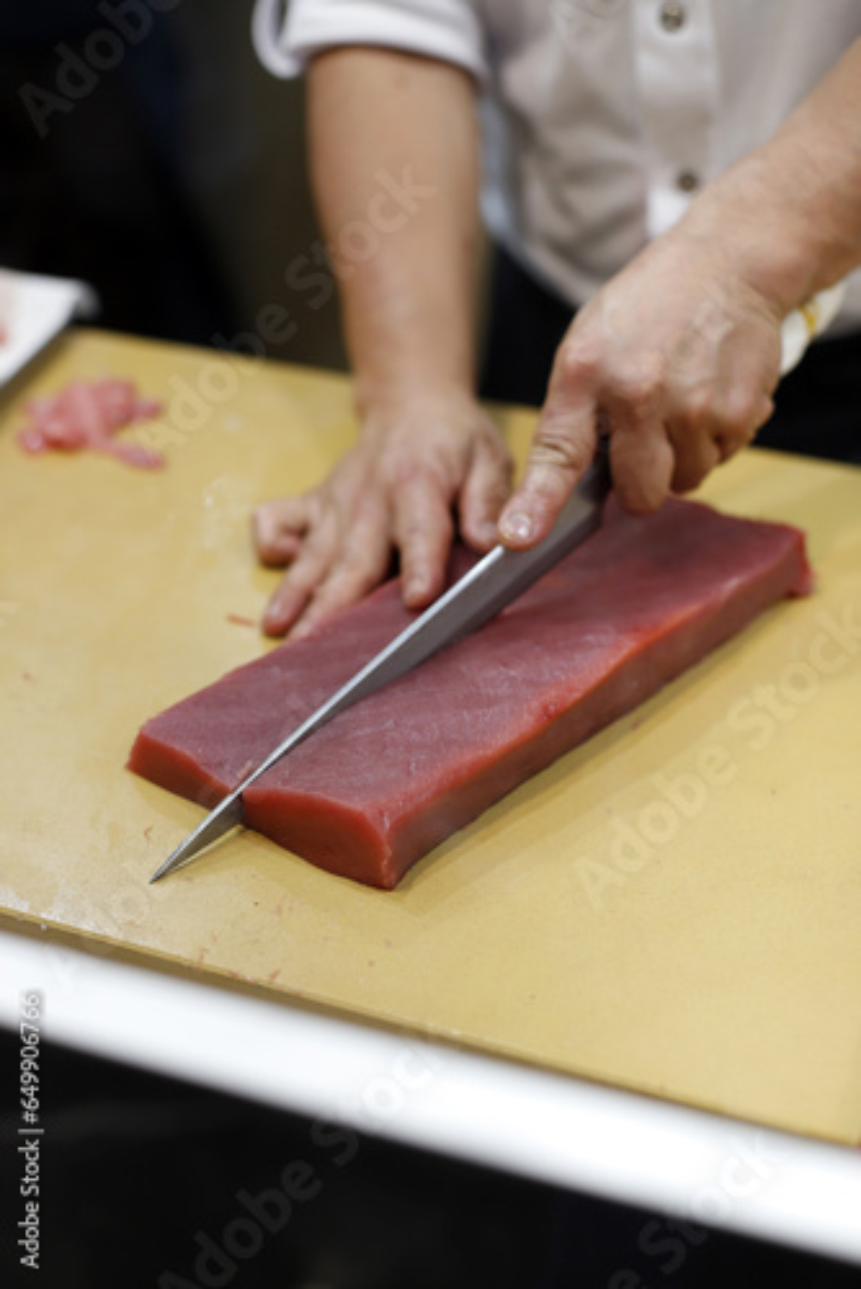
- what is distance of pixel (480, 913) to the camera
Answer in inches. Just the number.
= 34.3
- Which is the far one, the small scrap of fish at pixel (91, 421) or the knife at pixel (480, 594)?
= small scrap of fish
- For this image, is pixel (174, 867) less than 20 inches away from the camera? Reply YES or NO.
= NO
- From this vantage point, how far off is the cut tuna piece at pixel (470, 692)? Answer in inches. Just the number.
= 36.5
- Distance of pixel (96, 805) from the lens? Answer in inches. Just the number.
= 36.0
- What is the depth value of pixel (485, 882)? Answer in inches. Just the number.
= 34.8
